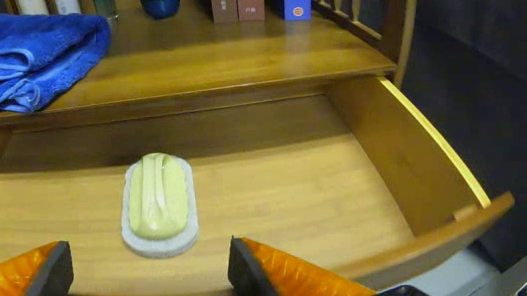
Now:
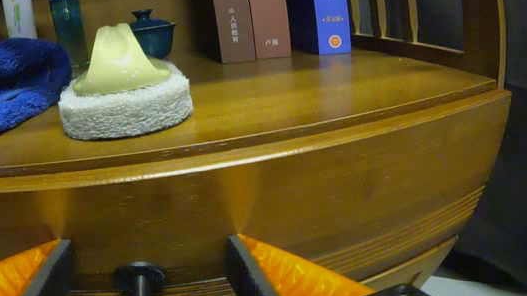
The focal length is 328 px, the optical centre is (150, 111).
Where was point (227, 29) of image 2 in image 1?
[218, 0]
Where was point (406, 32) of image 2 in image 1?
[351, 10]
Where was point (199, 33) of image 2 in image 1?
out of view
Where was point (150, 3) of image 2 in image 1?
out of view
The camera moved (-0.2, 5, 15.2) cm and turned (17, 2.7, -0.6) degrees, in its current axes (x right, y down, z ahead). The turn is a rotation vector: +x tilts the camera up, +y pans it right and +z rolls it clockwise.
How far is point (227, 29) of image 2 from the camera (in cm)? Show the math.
Same point in image 1: (218, 0)
Lens distortion: too large to triangulate
Depth ≈ 30.3 cm
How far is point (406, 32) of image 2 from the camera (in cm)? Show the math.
Same point in image 1: (351, 10)
Lens distortion: too large to triangulate
Depth ≈ 22.7 cm
